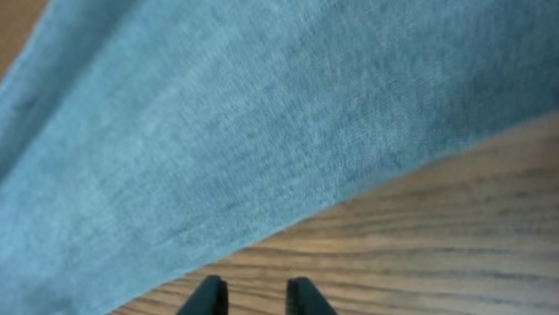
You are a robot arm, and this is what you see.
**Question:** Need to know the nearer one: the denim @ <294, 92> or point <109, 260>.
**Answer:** the denim @ <294, 92>

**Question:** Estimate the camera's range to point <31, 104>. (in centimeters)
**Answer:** approximately 25.7cm

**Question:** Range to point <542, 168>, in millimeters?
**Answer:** approximately 120mm

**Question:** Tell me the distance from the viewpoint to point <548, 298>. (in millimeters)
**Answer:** approximately 129mm

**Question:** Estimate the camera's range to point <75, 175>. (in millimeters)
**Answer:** approximately 256mm

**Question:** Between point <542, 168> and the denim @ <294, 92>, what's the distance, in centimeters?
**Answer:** approximately 8.3cm

